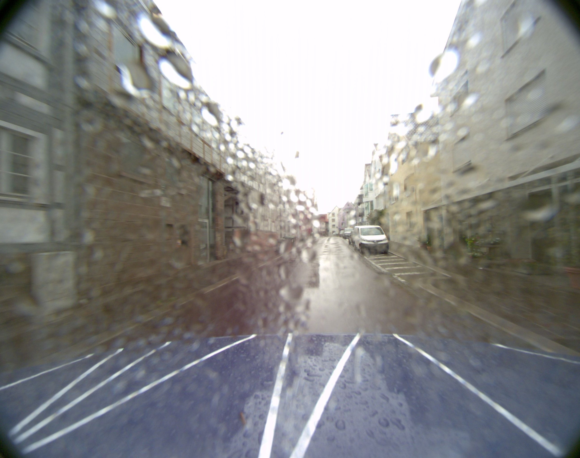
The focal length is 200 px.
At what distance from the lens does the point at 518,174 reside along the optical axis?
251 inches

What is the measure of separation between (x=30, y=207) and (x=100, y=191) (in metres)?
1.36

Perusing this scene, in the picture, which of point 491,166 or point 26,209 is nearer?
point 26,209

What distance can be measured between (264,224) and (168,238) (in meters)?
10.7

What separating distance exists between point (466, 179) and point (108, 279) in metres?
13.6

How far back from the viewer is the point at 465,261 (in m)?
8.03

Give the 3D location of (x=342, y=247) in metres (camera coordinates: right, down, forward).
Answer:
(4.91, 1.51, 19.33)

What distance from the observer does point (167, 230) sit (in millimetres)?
7219

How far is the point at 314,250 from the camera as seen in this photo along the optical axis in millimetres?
17368

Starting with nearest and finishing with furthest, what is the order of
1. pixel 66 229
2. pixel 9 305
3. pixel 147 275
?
pixel 9 305 < pixel 66 229 < pixel 147 275

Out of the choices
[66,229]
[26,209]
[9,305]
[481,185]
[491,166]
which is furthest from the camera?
[481,185]

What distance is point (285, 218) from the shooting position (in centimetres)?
3010

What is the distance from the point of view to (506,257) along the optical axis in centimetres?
687

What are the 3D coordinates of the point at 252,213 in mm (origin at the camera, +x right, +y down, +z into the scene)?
(-2902, -1338, 15171)

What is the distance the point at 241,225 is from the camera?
14.7m

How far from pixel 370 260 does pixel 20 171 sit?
41.4ft

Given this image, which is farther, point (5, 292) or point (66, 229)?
point (66, 229)

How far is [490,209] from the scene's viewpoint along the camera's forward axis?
7.50 metres

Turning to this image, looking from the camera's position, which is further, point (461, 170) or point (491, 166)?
point (461, 170)

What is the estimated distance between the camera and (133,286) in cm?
565

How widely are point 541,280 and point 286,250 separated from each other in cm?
1304

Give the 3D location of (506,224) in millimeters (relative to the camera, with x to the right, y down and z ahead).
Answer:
(7244, -235, 6863)

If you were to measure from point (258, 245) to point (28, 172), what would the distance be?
41.9 feet
